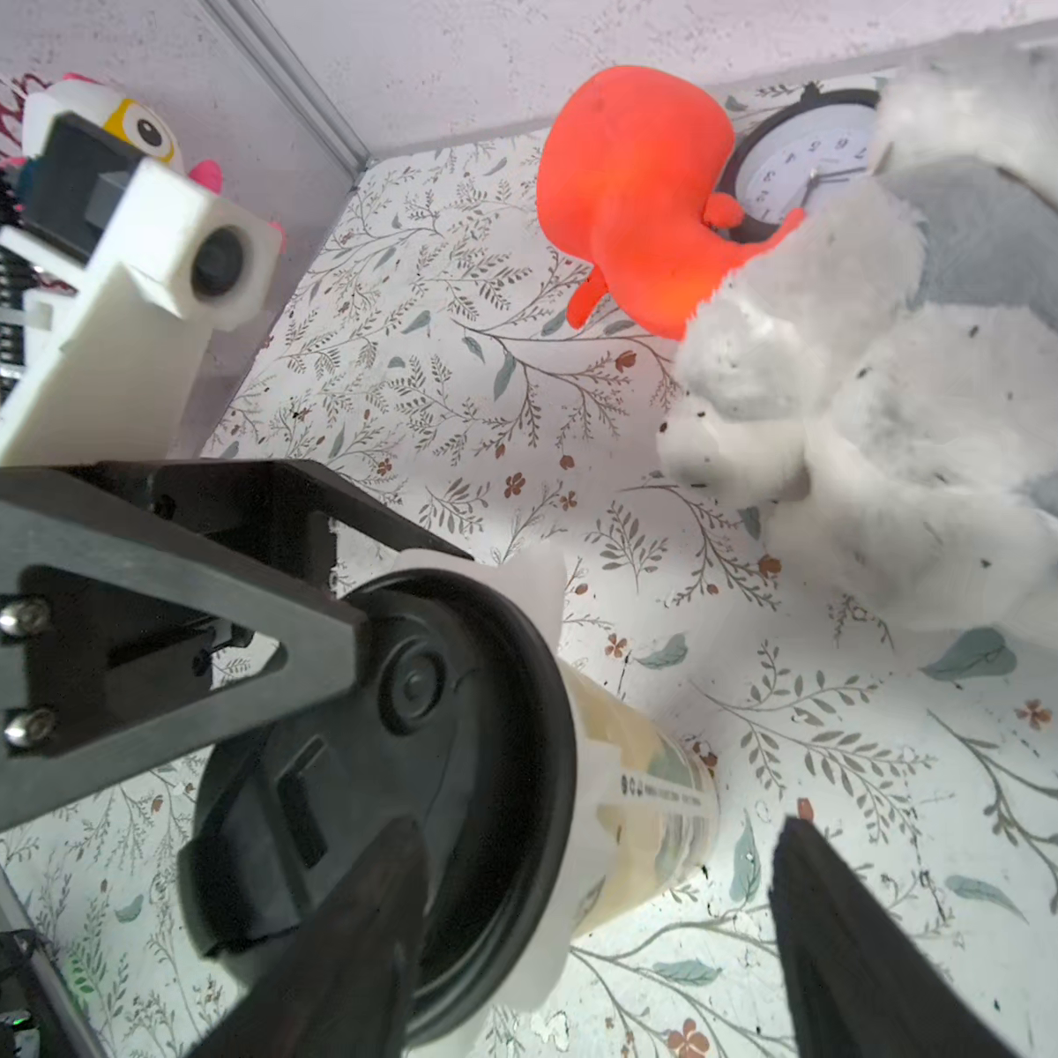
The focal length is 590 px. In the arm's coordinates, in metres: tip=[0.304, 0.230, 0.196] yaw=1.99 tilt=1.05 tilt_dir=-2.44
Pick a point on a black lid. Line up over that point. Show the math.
Black lid: pixel (443, 743)
Spot straight below the gripper: (804, 874)
Gap right in the picture ≈ -0.034 m
Gap up in the picture ≈ 0.019 m
Picture right, in the arm's axes = (cos(yaw), sin(yaw)) = (cos(1.99), sin(1.99)) = (-0.407, 0.913)
Picture up, in the arm's axes = (-sin(yaw), cos(yaw)) = (-0.913, -0.407)
Move = gap right × picture right + gap up × picture up = -0.034 × (-0.407, 0.913) + 0.019 × (-0.913, -0.407) = (-0.004, -0.039) m
Goal = tip + move = (0.304, 0.230) + (-0.004, -0.039) = (0.300, 0.191) m
Length of the move = √((-0.004)² + (-0.039)²) = 0.039 m
Lined up already (within 0.02 m)? 0.039 ≥ 0.02, so no
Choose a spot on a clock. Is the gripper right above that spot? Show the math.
Clock: pixel (796, 160)
Spot straight below the gripper: (804, 874)
Gap right in the picture ≈ 0.060 m
Gap up in the picture ≈ 0.351 m
Picture right, in the arm's axes = (cos(yaw), sin(yaw)) = (cos(1.99), sin(1.99)) = (-0.407, 0.913)
Picture up, in the arm's axes = (-sin(yaw), cos(yaw)) = (-0.913, -0.407)
Move = gap right × picture right + gap up × picture up = 0.060 × (-0.407, 0.913) + 0.351 × (-0.913, -0.407) = (-0.345, -0.088) m
Goal = tip + move = (0.304, 0.230) + (-0.345, -0.088) = (-0.041, 0.142) m
Length of the move = √((-0.345)² + (-0.088)²) = 0.356 m
Lined up (within 0.02 m)? 0.356 ≥ 0.02, so no
